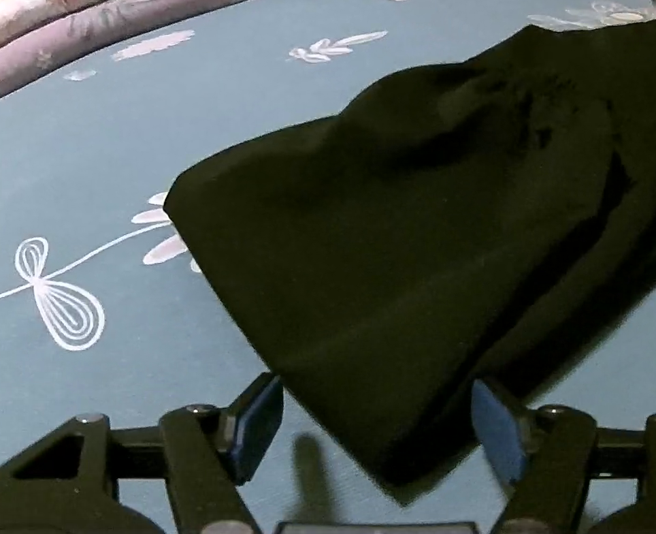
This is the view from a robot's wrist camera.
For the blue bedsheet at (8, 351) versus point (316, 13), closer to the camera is the blue bedsheet at (8, 351).
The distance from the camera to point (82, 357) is 9.0 inches.
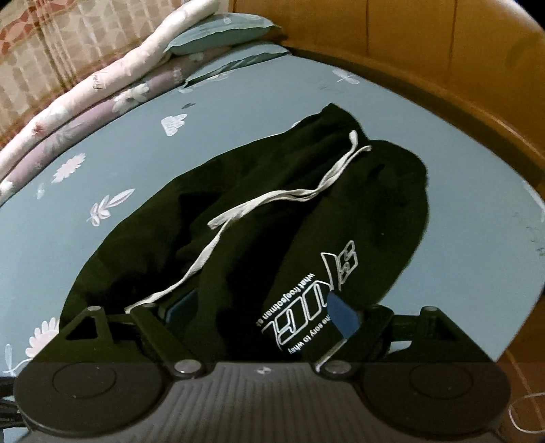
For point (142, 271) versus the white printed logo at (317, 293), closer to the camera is the white printed logo at (317, 293).
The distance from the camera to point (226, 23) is 27.3 inches.
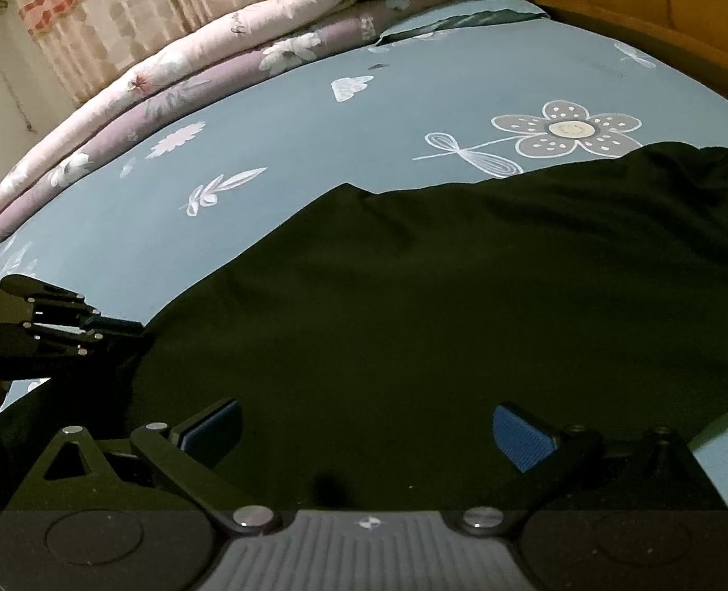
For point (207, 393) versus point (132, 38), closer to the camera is point (207, 393).
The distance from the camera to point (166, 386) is 9.5 inches.
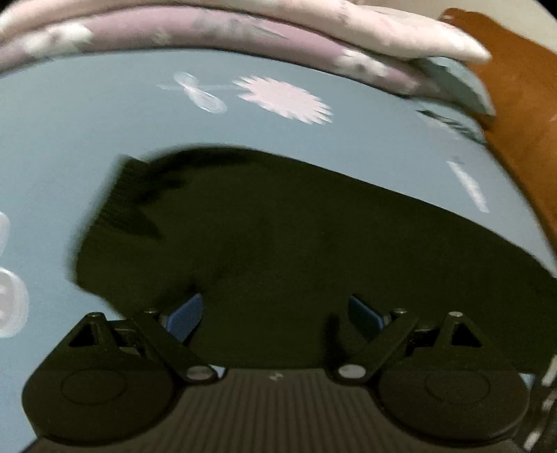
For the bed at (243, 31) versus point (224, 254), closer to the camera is point (224, 254).
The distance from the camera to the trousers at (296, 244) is 7.8 inches.
